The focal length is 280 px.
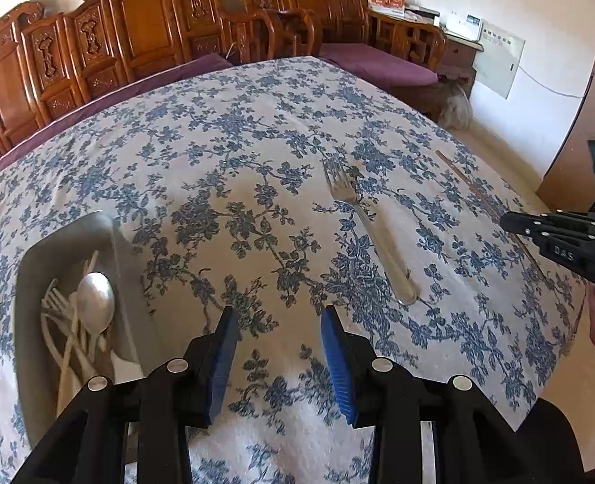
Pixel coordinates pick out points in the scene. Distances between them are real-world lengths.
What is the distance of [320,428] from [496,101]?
74.47 inches

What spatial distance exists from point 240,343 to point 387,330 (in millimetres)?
116

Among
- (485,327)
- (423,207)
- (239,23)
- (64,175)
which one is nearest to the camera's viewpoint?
(485,327)

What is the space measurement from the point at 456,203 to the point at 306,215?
19.2 cm

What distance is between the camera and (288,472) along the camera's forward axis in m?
0.137

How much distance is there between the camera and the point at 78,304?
17.7 cm

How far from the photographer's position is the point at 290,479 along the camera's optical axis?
0.134 m

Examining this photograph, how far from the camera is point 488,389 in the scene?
0.550 ft

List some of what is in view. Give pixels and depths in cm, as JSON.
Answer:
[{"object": "grey utensil tray", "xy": [72, 236], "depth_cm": 19.9}, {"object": "metal spoon", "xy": [96, 299], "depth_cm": 17.9}]

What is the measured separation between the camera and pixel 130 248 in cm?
23.3

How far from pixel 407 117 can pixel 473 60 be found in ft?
4.837

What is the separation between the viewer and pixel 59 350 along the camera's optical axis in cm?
16.0

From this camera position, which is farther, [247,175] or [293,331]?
[247,175]

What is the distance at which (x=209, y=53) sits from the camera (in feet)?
3.227

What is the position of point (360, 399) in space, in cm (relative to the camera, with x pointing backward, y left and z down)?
(-7.0, -1.9, 4.6)

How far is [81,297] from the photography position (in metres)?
0.178

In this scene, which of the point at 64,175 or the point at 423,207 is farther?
the point at 64,175

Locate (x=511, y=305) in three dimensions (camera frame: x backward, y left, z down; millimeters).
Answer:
(-215, -223, 64)
